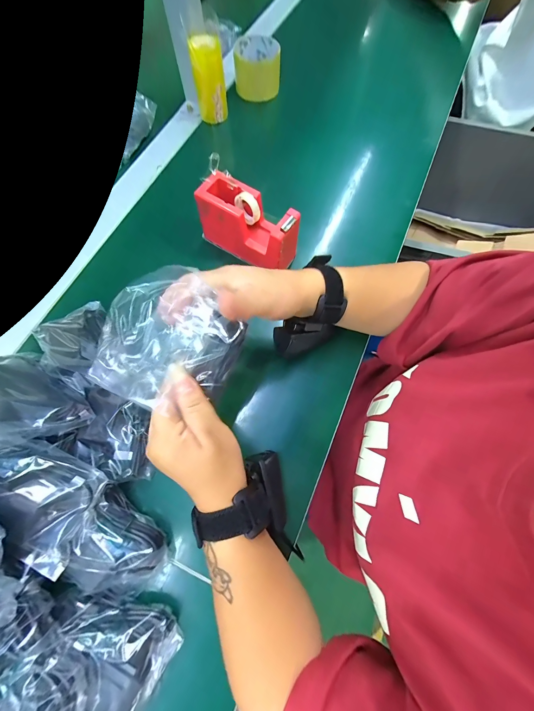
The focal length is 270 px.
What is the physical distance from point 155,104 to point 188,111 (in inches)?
2.24

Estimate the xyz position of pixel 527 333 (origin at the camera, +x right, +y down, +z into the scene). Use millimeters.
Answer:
(174, -15, 177)

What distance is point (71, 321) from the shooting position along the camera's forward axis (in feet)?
1.014

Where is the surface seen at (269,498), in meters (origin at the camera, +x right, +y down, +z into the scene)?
(0.002, 0.136, 0.251)

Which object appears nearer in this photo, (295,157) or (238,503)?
(238,503)

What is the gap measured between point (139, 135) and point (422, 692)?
2.410 ft

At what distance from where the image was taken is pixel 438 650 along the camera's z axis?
0.153m

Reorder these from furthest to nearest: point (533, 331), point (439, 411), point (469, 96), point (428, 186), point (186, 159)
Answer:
point (469, 96), point (428, 186), point (186, 159), point (439, 411), point (533, 331)

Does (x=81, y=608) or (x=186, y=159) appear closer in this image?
(x=81, y=608)

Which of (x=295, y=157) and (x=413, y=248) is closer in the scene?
(x=413, y=248)

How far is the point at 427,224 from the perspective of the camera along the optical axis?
732mm

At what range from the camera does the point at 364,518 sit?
23.2 centimetres

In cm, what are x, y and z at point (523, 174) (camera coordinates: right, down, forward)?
(68.0, -48.0, 70.3)

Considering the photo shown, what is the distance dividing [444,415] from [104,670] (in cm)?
33.9

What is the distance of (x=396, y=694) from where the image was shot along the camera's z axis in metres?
0.164

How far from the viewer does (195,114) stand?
1.577 feet

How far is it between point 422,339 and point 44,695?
422 millimetres

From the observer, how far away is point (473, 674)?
0.135 m

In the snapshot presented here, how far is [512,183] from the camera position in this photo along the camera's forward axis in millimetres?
736

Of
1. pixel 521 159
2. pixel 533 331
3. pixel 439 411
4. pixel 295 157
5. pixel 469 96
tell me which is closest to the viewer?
pixel 533 331

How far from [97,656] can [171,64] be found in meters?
0.785

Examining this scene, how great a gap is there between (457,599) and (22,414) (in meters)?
0.354

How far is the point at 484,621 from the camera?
134 mm
